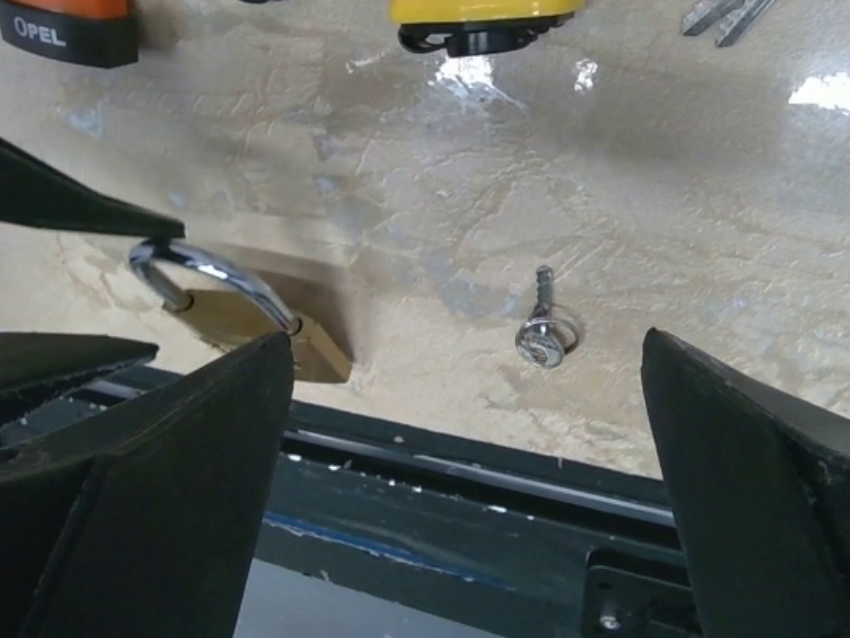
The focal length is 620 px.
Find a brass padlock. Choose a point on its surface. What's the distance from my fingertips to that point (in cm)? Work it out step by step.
Where the fingertips would meet: pixel (465, 344), depth ~ 14.9 cm
Brass padlock: pixel (227, 319), depth ~ 25.4 cm
Forward = object depth - fingertip depth = 25.4 - 14.9 = 10.5 cm
Right of the fingertips ~ -9.9 cm
Down from the fingertips ~ 0.2 cm
Total distance = sqrt(forward**2 + right**2 + down**2) = sqrt(10.5**2 + (-9.9)**2 + 0.2**2) = 14.4 cm
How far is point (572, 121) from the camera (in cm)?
19.0
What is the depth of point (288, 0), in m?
0.20
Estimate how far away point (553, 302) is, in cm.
22.8
